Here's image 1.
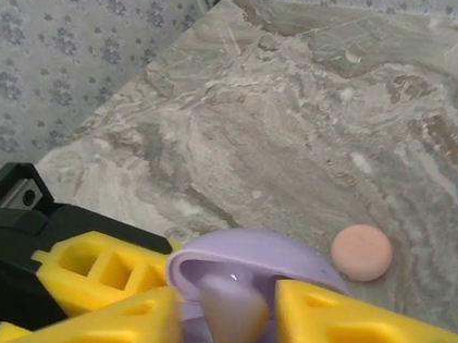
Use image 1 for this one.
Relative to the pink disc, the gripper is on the left.
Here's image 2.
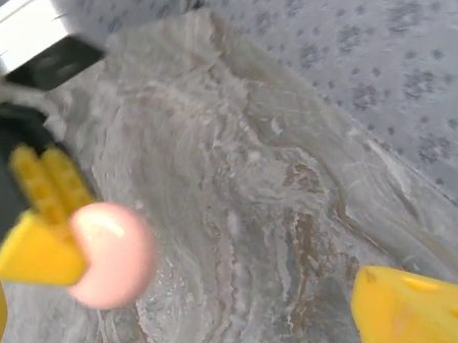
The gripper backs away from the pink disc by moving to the right.
